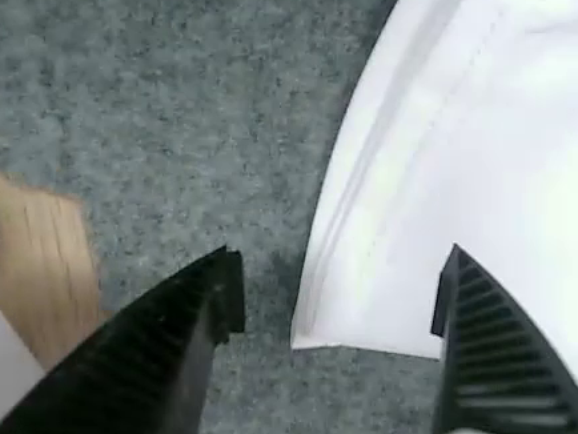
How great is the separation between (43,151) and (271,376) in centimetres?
9.7

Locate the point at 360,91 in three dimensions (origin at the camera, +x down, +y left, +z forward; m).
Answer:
(-0.032, -0.018, 0.152)

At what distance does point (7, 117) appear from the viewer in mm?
148

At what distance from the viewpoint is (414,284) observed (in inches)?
7.05

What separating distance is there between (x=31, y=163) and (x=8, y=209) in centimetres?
1.6

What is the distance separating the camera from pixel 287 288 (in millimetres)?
180

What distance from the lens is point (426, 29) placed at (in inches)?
5.69

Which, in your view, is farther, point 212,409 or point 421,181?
point 212,409

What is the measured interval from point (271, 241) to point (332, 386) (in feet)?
0.19

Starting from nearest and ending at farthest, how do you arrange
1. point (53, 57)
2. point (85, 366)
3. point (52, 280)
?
point (85, 366)
point (53, 57)
point (52, 280)

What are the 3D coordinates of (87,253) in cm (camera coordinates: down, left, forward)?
(1.0, 5.6, 16.8)

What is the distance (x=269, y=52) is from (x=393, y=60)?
1.21 inches

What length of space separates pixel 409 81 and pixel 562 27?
0.04m

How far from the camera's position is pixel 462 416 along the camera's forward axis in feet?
0.28

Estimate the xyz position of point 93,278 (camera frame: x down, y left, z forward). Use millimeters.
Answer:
(17, 55, 172)

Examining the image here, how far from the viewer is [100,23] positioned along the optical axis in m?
0.14

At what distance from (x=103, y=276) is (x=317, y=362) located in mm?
72

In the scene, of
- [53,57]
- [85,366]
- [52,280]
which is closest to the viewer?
[85,366]

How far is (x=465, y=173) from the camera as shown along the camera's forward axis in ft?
0.54

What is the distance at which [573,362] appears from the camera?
0.19 meters

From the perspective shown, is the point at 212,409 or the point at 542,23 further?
the point at 212,409

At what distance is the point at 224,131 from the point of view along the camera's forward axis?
0.15 m

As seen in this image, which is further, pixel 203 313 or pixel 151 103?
pixel 151 103
